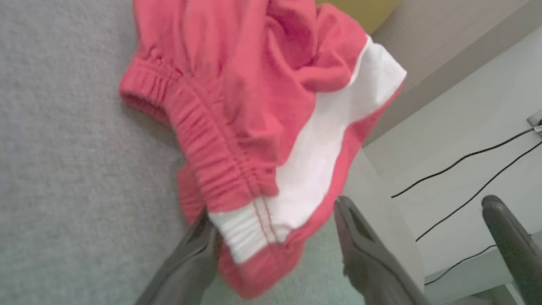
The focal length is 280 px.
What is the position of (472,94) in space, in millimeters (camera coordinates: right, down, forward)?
(595, -172, 807)

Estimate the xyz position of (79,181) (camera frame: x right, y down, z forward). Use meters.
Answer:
(-0.076, 0.011, 0.110)

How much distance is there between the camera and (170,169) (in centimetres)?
15.0

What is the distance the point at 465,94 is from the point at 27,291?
3.310 ft

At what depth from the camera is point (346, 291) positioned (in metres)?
0.241

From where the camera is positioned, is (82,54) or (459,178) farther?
(459,178)

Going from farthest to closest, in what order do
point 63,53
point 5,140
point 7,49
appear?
point 63,53
point 7,49
point 5,140

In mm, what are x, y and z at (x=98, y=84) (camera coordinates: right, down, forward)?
(-89, -35, 148)

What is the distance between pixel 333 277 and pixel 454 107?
2.687 feet

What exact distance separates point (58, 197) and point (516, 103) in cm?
101.6

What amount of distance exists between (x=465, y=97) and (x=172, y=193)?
37.08 inches

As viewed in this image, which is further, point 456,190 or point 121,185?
point 456,190

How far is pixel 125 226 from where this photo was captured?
114 mm

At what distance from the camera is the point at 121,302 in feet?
0.316

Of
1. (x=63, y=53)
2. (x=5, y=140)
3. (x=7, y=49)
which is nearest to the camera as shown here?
(x=5, y=140)

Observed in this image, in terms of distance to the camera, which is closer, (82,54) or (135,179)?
(135,179)

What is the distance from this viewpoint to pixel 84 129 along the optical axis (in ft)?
0.412

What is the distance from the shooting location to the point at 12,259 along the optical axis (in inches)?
3.15

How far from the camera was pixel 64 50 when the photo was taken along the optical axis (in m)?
0.145

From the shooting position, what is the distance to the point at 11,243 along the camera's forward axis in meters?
0.082

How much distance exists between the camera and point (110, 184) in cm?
11.9

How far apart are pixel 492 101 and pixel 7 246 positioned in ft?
3.346

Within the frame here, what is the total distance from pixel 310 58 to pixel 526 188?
3.093 ft
